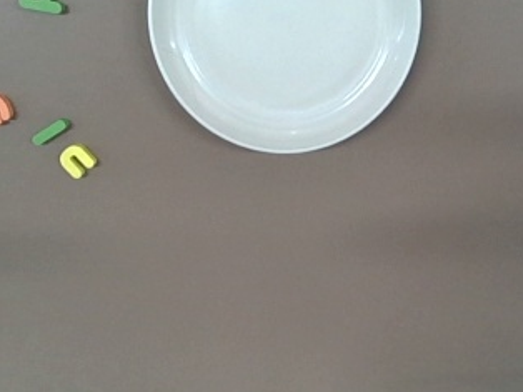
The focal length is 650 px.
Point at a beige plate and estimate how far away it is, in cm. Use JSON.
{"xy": [283, 12], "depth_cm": 48.4}
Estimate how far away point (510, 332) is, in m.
0.57
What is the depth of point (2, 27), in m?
0.49
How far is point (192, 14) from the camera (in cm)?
48.4
